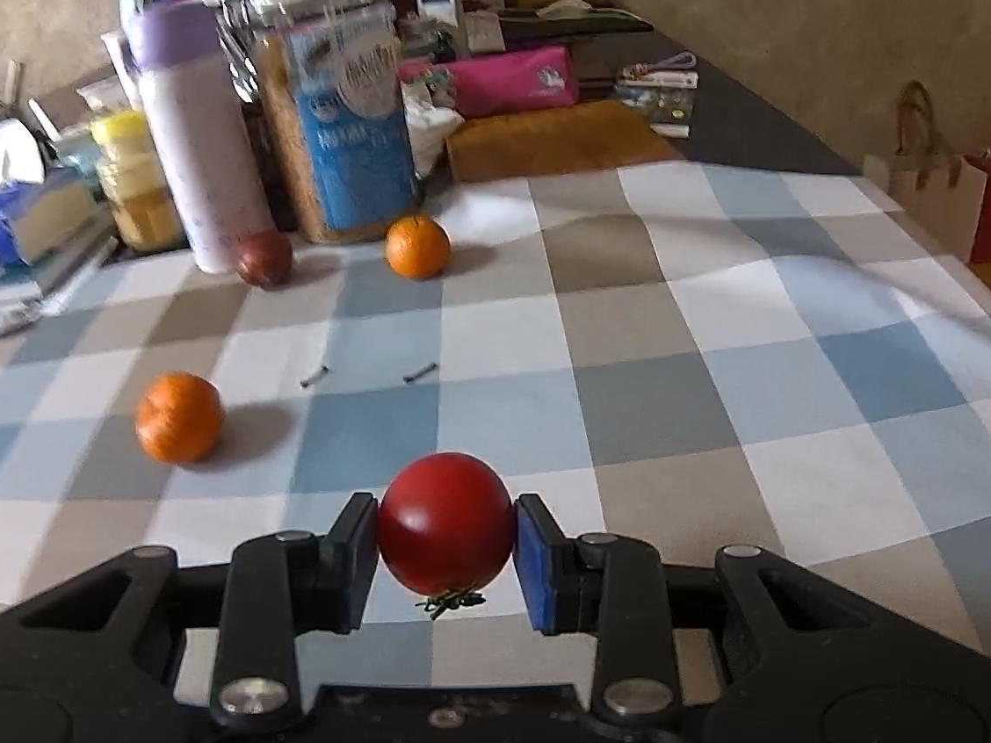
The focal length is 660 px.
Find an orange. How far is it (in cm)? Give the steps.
Pixel: (415, 241)
Edge pixels: (385, 247), (450, 247)
Size in pixels = 450 - 385 = 65 px
Real size: about 3.8 cm
Depth = focal length * real size / size in pixels = 660 * 3.8 / 65 = 38.6 cm
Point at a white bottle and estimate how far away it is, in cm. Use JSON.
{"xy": [181, 63], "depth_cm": 35.7}
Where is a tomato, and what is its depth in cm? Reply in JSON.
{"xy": [444, 515], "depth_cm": 12.5}
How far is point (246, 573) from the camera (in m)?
0.081
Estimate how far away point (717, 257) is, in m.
0.351
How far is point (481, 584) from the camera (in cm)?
12.8
